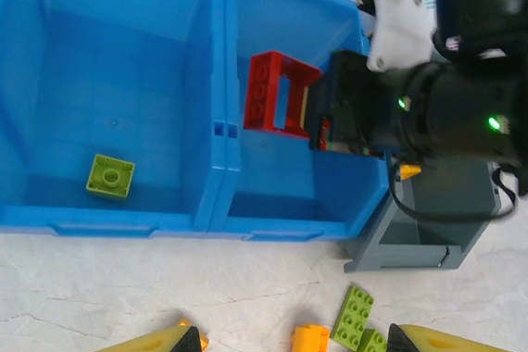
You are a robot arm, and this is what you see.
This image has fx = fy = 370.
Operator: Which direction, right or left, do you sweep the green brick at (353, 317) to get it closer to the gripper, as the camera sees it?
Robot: left
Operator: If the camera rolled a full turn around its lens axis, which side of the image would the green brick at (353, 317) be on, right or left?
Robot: right
